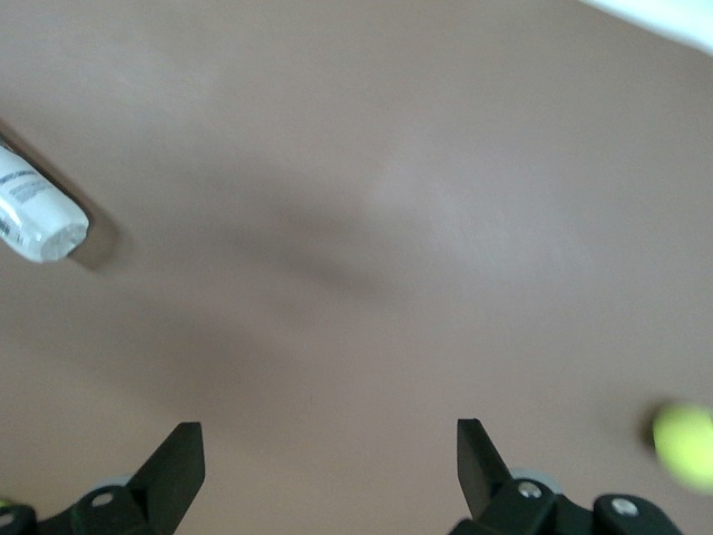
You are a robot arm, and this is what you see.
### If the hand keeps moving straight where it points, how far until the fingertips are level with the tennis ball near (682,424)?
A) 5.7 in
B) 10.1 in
B)

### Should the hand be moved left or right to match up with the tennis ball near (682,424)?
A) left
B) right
B)

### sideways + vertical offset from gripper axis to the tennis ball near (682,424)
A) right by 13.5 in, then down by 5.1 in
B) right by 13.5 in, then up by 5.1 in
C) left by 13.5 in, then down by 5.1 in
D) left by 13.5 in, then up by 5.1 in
A)

